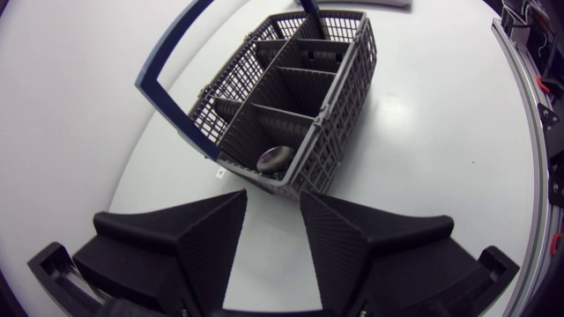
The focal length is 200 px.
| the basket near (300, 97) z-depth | 225 millimeters |
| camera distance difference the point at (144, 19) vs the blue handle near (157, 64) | 322 millimeters |
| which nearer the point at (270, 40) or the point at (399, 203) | The point at (399, 203) |
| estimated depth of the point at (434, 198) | 166 millimeters |
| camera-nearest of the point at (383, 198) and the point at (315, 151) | The point at (315, 151) |
